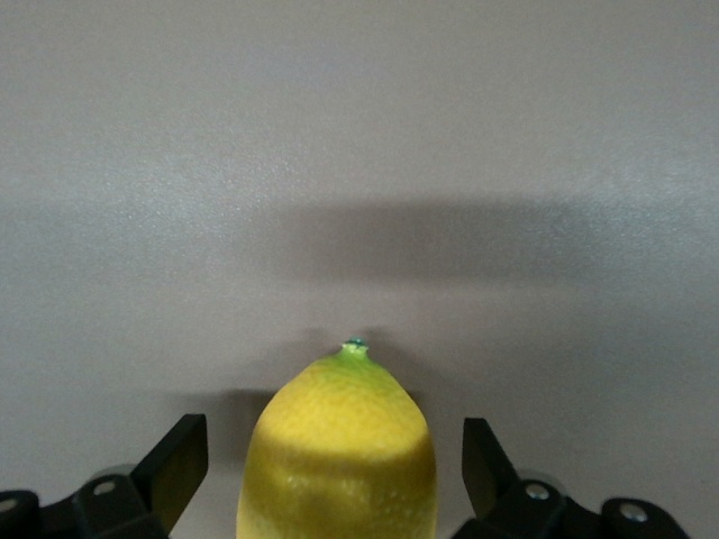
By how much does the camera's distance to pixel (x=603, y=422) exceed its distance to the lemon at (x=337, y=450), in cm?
5

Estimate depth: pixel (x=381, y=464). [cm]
12

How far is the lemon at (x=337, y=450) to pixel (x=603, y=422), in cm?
12

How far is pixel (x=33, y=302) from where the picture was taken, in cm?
16

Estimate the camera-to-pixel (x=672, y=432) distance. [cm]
17

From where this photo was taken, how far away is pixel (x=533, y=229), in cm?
16

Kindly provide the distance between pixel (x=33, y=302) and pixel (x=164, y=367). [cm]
5

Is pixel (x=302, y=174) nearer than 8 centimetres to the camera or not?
No

